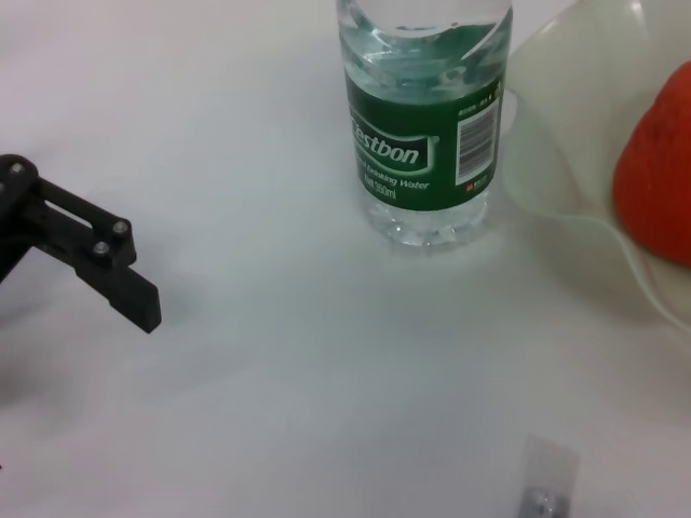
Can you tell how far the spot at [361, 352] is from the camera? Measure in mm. 258
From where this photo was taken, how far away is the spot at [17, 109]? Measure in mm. 384
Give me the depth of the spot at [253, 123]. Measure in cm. 35.6
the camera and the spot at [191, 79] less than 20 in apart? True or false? True.
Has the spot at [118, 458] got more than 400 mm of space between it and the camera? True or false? False.
